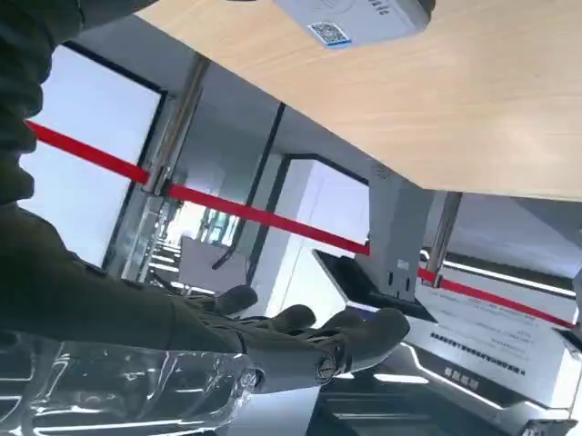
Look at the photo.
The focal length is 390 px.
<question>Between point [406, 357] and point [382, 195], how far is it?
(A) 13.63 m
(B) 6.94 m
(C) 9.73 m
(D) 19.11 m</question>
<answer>B</answer>
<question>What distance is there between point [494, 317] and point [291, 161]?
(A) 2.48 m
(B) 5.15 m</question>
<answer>B</answer>
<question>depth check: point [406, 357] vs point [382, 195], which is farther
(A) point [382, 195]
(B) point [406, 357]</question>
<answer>B</answer>
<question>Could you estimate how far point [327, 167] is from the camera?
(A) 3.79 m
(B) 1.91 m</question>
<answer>A</answer>
